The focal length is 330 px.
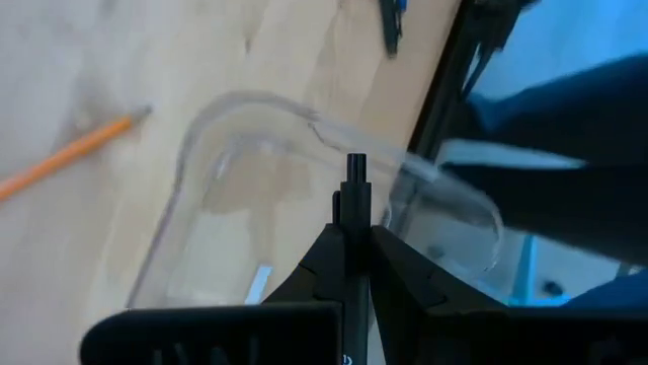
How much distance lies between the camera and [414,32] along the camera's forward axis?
26.3 centimetres

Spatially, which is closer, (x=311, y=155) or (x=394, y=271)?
(x=394, y=271)

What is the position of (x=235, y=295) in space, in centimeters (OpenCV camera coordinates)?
(-6.9, 8.3, 24.8)

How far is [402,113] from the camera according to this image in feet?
0.880

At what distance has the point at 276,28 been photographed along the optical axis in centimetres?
23.5

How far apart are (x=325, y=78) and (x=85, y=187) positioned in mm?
181

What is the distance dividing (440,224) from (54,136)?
0.959 ft

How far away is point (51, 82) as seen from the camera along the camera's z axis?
0.203m

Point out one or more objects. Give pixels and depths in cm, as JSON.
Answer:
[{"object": "black pen", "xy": [355, 188], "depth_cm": 10.1}]

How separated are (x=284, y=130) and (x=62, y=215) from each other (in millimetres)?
157

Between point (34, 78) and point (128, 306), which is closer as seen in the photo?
point (34, 78)

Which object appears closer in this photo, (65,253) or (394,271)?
(394,271)

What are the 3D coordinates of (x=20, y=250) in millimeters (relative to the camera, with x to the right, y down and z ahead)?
(-197, 42, 209)

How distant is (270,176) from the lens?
24.4 cm

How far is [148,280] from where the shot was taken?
231mm

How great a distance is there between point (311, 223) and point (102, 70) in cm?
17.5

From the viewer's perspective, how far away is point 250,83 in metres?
0.234

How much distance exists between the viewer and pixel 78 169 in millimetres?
212
